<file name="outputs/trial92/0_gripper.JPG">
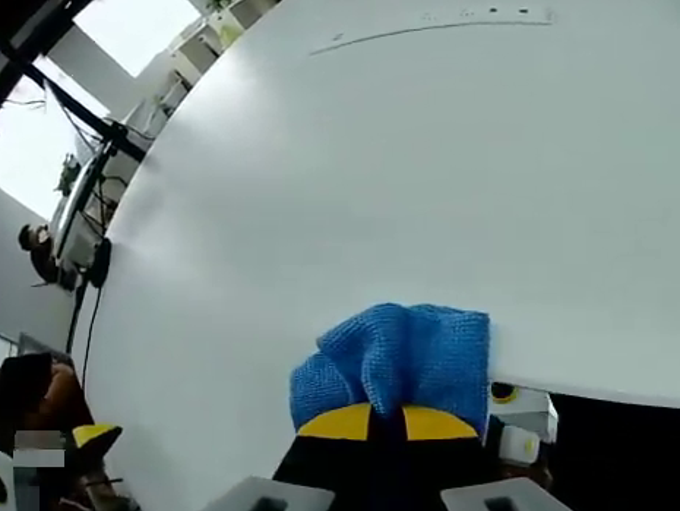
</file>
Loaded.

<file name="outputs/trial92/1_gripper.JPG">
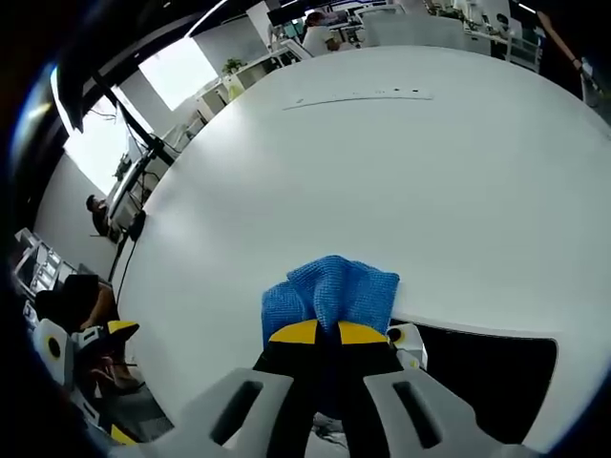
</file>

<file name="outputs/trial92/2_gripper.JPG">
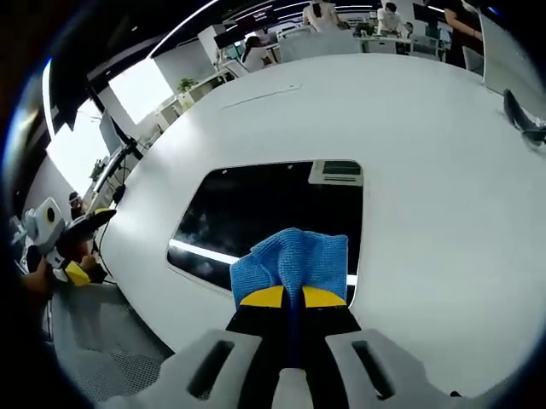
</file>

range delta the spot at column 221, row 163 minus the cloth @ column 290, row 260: 0.17 m
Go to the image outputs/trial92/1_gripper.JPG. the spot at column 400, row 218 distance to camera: 0.16 m
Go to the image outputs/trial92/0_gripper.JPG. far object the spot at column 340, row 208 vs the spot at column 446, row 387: the spot at column 340, row 208
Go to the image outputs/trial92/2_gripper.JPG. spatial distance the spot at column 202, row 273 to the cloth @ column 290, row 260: 0.11 m
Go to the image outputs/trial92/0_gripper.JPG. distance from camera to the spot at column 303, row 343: 0.17 m
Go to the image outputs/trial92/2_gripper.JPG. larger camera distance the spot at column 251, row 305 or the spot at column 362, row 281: the spot at column 362, row 281
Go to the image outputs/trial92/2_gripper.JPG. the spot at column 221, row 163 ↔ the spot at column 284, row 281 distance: 0.24 m
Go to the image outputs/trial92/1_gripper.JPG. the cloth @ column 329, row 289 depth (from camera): 0.11 m
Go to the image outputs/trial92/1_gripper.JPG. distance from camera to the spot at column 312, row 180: 0.22 m
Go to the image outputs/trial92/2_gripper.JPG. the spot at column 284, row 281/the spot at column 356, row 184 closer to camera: the spot at column 284, row 281
